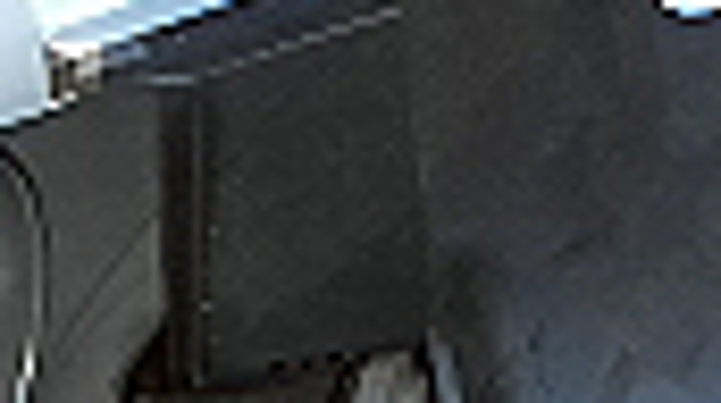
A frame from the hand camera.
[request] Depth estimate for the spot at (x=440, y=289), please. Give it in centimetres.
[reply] 42.8 centimetres
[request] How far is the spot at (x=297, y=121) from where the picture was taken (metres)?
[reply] 0.551 metres
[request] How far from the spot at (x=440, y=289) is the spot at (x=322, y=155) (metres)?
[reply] 0.151 metres
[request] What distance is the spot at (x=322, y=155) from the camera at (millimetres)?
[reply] 530 millimetres
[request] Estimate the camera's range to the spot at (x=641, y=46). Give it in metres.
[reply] 0.423 metres
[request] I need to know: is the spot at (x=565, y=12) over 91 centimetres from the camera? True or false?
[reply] false
